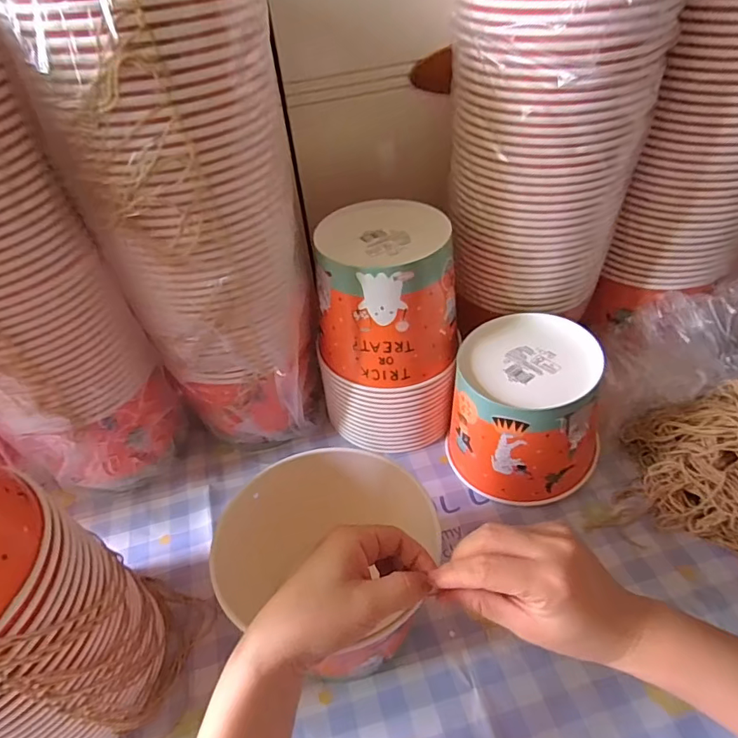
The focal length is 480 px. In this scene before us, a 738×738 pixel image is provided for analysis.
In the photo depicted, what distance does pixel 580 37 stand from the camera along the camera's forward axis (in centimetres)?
36.0

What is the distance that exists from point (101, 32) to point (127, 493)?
0.45 meters

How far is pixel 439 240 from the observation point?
0.46m

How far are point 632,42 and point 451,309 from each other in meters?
0.24

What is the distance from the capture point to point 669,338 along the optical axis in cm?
53.2

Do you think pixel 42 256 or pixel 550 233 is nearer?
pixel 42 256

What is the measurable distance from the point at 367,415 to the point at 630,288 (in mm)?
340

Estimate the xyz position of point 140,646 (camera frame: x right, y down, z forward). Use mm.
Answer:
(-190, 231, 380)

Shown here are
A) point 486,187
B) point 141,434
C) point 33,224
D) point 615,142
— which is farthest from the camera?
point 141,434

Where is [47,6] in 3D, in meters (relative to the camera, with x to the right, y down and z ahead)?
(-0.179, -0.199, 0.282)

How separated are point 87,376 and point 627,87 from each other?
0.50 m

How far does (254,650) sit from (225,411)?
290 mm

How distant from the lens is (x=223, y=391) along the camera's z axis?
1.607 feet

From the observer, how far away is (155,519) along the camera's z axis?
0.52 m

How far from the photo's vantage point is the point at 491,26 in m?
0.39

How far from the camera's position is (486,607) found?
27.4cm

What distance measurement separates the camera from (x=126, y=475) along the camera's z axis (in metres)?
0.51

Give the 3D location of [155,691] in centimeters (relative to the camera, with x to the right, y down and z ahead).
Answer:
(-18.3, 27.7, 39.0)

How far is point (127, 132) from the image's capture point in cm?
32.8

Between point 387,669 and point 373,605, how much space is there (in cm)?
19.2

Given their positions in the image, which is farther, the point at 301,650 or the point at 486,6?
the point at 486,6

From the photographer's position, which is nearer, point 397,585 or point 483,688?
point 397,585

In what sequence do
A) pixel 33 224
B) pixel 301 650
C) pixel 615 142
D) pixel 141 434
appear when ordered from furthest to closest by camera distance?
pixel 141 434 > pixel 615 142 > pixel 33 224 > pixel 301 650
